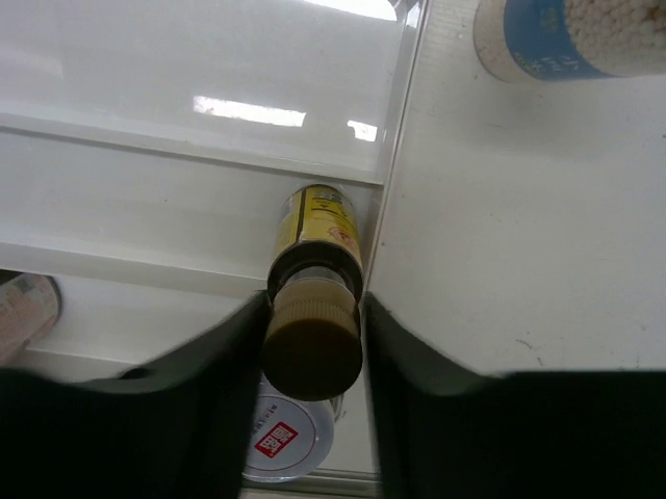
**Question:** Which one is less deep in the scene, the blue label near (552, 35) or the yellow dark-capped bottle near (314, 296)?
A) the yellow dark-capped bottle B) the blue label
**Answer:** A)

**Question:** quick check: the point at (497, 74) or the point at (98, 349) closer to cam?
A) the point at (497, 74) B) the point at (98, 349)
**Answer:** A)

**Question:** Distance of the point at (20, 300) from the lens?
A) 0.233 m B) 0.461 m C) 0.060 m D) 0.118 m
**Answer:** A)

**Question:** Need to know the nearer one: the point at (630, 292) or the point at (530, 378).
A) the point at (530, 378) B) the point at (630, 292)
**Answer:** A)

